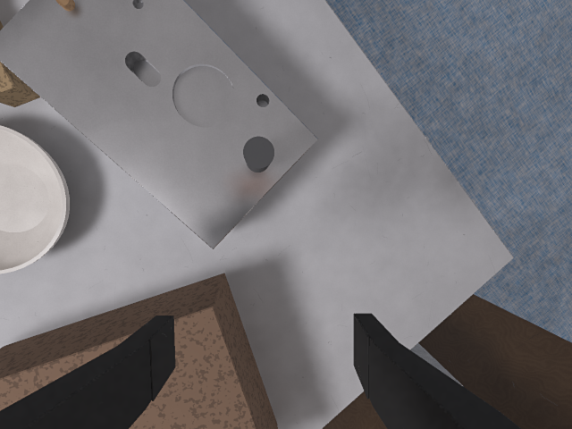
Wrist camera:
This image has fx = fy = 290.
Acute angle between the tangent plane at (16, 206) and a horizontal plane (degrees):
0 degrees
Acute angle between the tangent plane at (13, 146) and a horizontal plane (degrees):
36 degrees
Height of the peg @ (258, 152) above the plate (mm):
53 mm
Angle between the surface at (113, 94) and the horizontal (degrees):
0 degrees
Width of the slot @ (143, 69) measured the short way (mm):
13 mm
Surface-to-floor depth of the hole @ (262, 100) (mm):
15 mm
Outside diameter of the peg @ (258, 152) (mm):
18 mm
